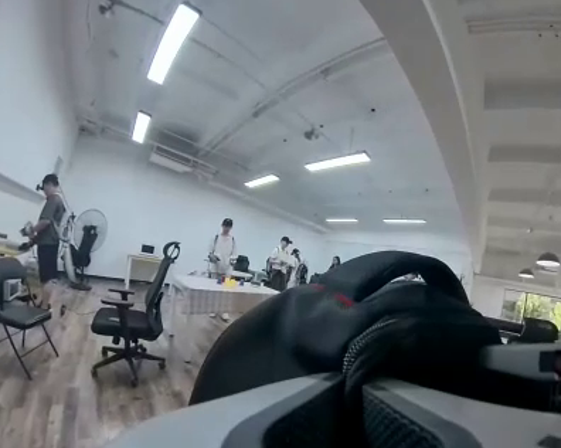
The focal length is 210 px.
Prompt: So how far away from us is the point at [310, 189] in this picture?
Options: 1.71 m | 6.88 m | 13.78 m | 3.43 m
Response: 6.88 m

Prompt: How much extra distance from the camera does the point at [442, 210] have compared with the point at [340, 145]?
Options: 0.39 m | 0.84 m | 1.79 m
Response: 0.84 m

Prompt: How far does the point at [434, 163] lie from the point of view of this shot?
Options: 3.68 m | 12.00 m | 6.64 m | 2.04 m
Response: 3.68 m

Prompt: Estimate the true distance between the point at [442, 210] and the point at [340, 145].
Options: 10.54 m | 3.68 m | 2.17 m | 6.23 m
Response: 3.68 m

